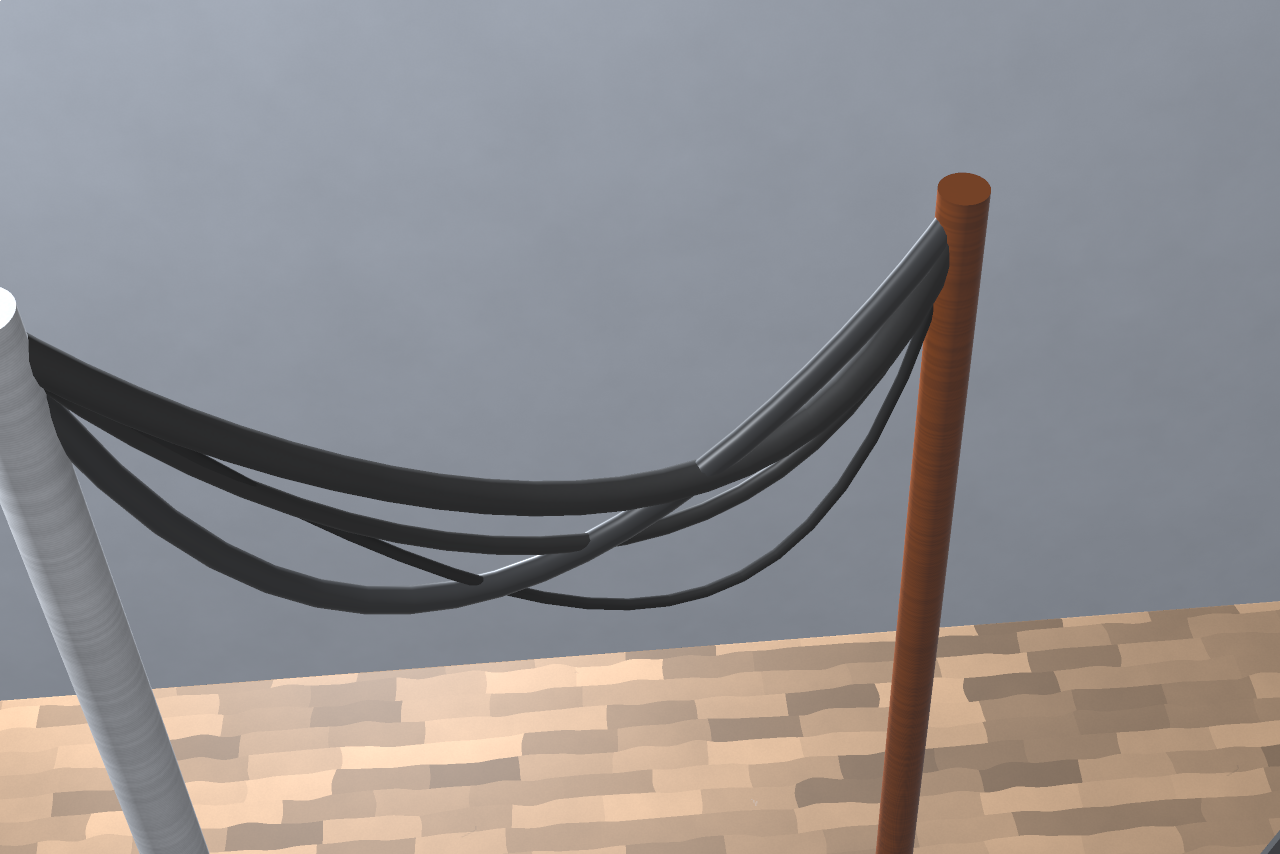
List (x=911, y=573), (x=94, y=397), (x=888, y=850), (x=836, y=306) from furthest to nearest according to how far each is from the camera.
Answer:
(x=836, y=306) > (x=888, y=850) > (x=911, y=573) > (x=94, y=397)

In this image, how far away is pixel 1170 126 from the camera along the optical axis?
1097 millimetres

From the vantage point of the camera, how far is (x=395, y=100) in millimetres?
1047

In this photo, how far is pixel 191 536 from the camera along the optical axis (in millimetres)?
448

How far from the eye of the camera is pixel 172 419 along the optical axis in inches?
16.60

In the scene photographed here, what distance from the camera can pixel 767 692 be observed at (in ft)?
2.878

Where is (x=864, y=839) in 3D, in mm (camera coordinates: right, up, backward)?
(96, -176, -820)

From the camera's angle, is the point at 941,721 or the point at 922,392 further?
the point at 941,721

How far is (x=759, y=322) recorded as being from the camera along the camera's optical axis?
46.50 inches

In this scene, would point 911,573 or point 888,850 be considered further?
point 888,850

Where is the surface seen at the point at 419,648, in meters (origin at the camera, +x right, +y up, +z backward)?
(-0.159, -0.159, -1.380)

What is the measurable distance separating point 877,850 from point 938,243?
275 mm

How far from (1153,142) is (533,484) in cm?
72.4

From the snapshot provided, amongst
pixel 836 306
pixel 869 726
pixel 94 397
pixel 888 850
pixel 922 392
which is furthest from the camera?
pixel 836 306

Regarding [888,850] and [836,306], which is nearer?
[888,850]

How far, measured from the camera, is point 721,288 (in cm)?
115.9

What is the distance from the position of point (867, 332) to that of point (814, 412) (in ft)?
0.091

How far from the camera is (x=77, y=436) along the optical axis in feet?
1.366

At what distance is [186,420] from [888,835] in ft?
1.069

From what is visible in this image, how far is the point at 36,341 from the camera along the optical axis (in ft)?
1.310

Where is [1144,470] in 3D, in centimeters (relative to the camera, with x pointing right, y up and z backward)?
(34.2, -2.9, -130.1)

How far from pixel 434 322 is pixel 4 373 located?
77.2 centimetres

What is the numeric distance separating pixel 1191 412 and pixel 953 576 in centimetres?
20.8
